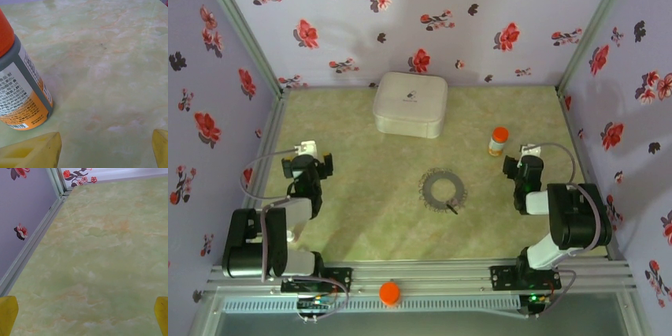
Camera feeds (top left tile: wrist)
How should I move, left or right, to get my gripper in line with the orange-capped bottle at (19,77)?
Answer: left
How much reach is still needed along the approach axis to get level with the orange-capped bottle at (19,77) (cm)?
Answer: 2.2
